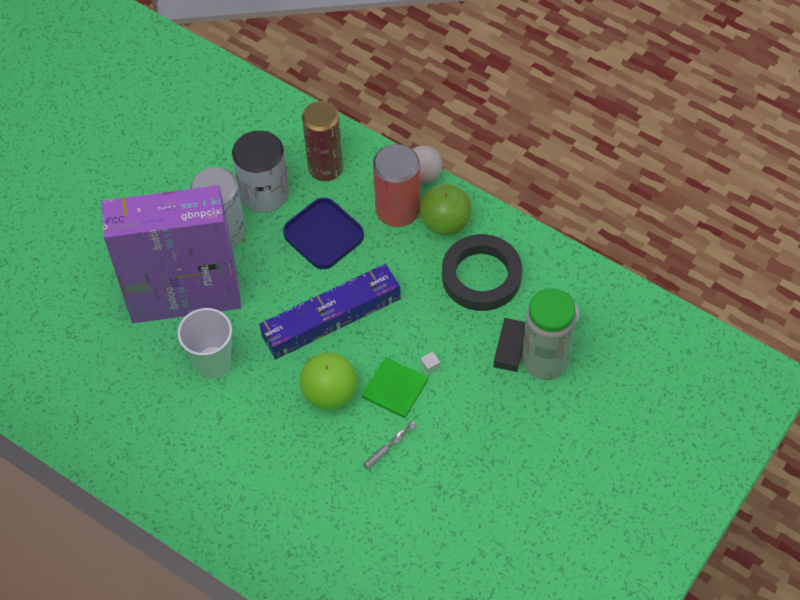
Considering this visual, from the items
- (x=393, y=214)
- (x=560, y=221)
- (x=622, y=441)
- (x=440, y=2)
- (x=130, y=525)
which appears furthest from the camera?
(x=440, y=2)

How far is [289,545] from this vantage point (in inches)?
82.67

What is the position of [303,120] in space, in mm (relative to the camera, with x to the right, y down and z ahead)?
(-137, -255, 2285)

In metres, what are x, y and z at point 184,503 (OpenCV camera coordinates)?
(-0.285, 0.269, 2.133)

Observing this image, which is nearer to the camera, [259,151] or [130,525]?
[130,525]

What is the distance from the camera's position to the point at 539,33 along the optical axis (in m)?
3.471

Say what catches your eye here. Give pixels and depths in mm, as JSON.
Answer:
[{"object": "ball", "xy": [429, 164], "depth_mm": 2340}, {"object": "box", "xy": [171, 253], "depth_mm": 2134}]

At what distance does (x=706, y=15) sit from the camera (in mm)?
3487

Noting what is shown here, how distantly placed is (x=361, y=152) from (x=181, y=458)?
55.4 centimetres

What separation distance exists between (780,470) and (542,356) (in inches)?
37.98

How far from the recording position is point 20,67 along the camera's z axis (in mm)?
2511

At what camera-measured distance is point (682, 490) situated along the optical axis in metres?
2.128

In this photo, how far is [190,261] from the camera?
84.93 inches

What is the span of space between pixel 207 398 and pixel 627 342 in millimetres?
587

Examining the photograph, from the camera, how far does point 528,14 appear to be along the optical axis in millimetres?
3498

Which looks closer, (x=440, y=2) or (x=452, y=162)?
(x=452, y=162)

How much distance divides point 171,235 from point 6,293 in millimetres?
343

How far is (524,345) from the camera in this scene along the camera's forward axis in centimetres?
217.9
